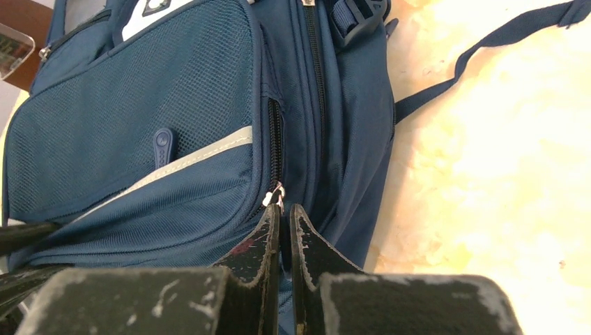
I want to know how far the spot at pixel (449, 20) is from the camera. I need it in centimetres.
Close to 23.5cm.

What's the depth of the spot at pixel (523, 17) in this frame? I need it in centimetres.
20.8cm, roughly.

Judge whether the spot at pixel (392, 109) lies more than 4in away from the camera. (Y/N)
Y

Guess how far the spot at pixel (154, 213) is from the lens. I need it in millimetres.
Roughly 181mm from the viewpoint.

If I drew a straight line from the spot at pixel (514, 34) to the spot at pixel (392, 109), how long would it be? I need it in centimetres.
They're about 10.4cm apart.

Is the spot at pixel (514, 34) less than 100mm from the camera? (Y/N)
N

